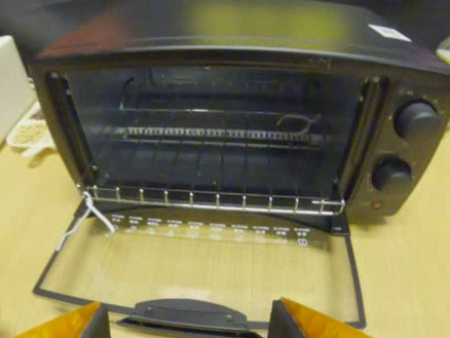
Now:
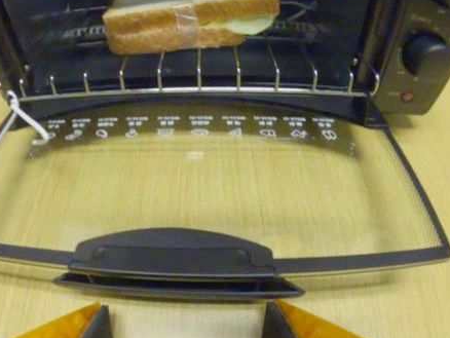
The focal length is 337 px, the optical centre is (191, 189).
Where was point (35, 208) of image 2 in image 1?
[98, 272]
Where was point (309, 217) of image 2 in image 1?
[284, 295]
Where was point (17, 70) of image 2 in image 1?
[89, 174]
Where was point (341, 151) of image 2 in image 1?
[317, 248]
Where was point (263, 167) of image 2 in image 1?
[259, 258]
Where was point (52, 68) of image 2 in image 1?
[112, 168]
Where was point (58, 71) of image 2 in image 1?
[117, 173]
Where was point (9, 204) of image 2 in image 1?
[80, 268]
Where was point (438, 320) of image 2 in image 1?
out of view
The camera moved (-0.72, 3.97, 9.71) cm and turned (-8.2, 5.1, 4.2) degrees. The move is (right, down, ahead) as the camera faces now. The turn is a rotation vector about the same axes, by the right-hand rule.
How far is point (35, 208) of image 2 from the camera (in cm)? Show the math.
Match in image 1: (98, 272)
Lens distortion: too large to triangulate
Depth by eye ≈ 19.7 cm
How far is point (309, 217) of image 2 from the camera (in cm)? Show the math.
Match in image 1: (284, 295)
Lens distortion: too large to triangulate
Depth by eye ≈ 18.3 cm
